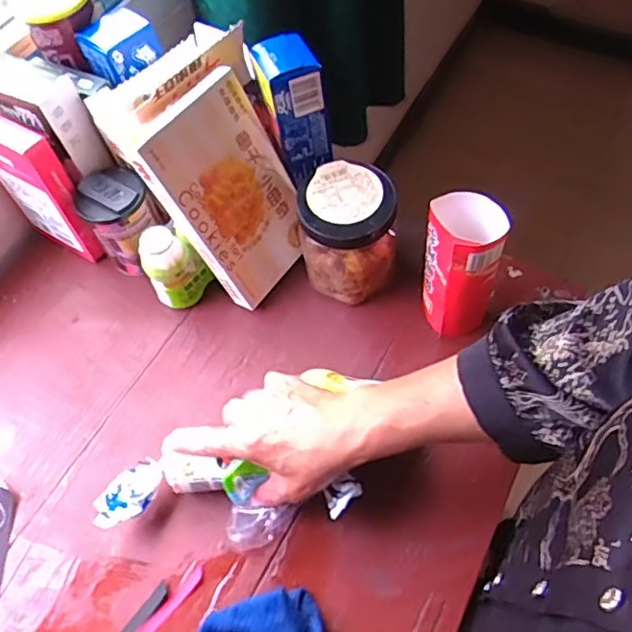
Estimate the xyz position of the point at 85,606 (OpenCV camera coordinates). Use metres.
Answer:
(-0.181, 0.227, 0.490)

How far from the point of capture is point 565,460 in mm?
379

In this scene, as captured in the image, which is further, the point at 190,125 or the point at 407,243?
the point at 407,243

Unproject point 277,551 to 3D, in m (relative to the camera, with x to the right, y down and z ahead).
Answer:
(-0.031, 0.190, 0.494)

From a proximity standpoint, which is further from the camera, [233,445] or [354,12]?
[354,12]

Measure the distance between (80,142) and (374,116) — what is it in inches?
21.51

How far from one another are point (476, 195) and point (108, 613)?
1.433 feet

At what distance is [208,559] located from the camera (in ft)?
1.627

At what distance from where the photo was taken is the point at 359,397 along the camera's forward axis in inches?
17.26

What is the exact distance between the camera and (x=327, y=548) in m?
0.485

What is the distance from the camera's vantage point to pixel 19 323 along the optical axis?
621 mm

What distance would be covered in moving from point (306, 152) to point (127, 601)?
41.2cm

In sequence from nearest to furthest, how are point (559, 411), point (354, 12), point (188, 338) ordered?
point (559, 411)
point (188, 338)
point (354, 12)

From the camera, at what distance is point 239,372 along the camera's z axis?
1.872 ft

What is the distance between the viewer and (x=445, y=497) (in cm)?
50.3

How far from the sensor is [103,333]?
608 millimetres

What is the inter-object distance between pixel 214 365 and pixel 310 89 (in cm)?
27.2

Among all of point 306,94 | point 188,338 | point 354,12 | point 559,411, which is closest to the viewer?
point 559,411

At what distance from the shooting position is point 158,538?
51.0 centimetres

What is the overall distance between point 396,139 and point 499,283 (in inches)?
48.58

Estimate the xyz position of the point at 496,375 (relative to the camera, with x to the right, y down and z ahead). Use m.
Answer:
(0.121, 0.039, 0.394)

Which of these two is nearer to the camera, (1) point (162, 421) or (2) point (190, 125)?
(2) point (190, 125)

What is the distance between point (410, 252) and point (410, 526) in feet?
0.875
